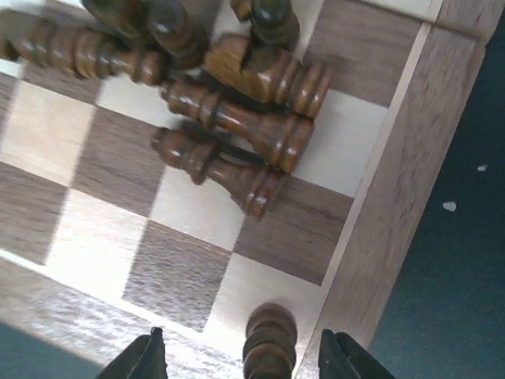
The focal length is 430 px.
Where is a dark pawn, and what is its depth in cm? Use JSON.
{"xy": [269, 356], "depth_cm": 11.1}
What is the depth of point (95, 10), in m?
0.113
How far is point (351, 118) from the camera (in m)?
0.134
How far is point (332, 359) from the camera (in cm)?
8.2
